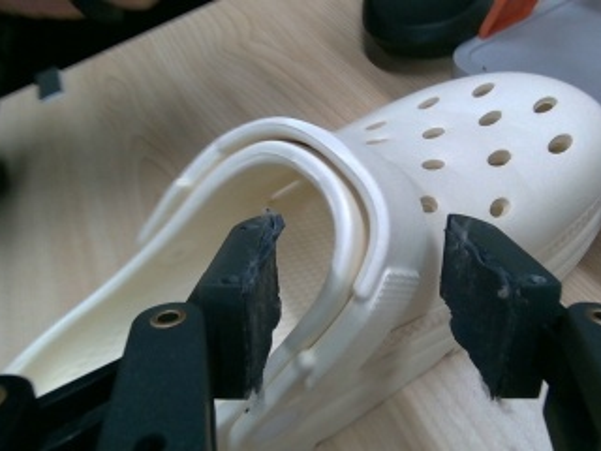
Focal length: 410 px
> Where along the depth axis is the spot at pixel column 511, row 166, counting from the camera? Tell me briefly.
Estimated at 13.5 centimeters.
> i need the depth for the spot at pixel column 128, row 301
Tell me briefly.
It's roughly 18.4 centimeters from the lens.
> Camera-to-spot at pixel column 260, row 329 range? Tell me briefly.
8.0 centimeters from the camera.
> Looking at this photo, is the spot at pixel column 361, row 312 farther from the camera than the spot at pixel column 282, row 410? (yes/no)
No
